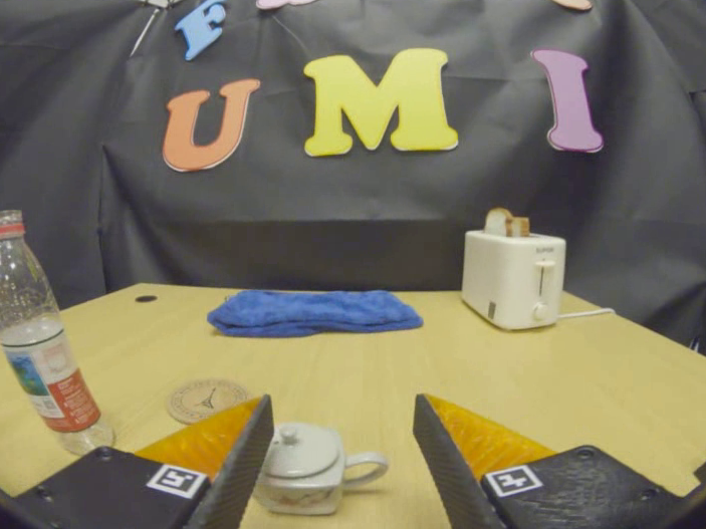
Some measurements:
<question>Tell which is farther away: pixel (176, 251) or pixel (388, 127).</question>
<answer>Pixel (176, 251).</answer>
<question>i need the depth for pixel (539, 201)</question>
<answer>671 millimetres.</answer>
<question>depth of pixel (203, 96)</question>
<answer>774 millimetres.</answer>
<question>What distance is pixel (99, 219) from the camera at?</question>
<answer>785 millimetres.</answer>
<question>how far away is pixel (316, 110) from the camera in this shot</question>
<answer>754 millimetres.</answer>
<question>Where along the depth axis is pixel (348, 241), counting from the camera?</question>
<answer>792 millimetres.</answer>
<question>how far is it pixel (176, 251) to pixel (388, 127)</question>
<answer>682 millimetres.</answer>
